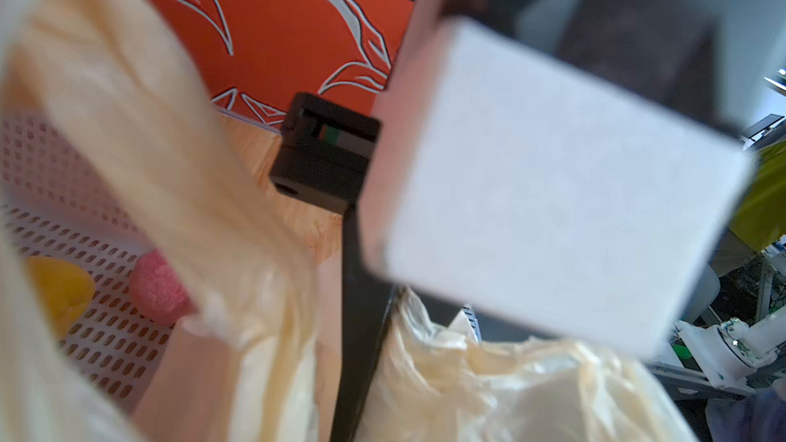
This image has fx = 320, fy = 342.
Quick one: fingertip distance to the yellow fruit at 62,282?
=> 33.3 cm
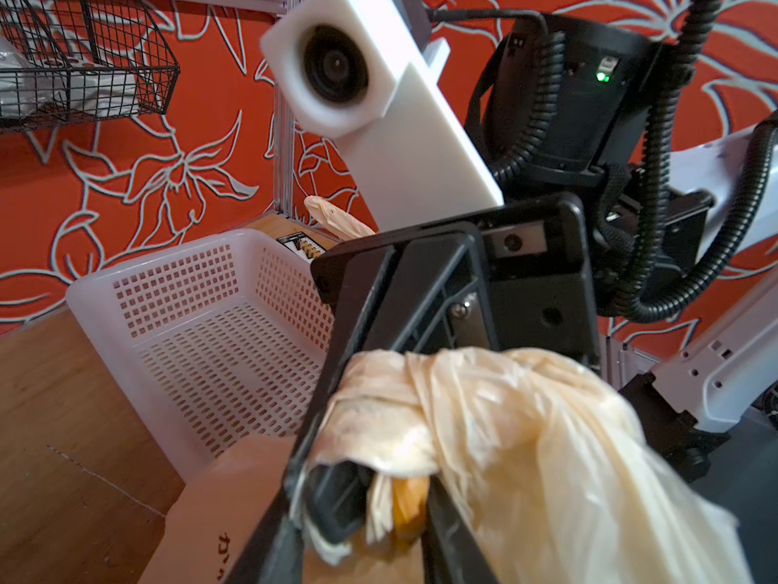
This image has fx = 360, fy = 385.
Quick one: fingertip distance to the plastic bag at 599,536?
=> 5.3 cm
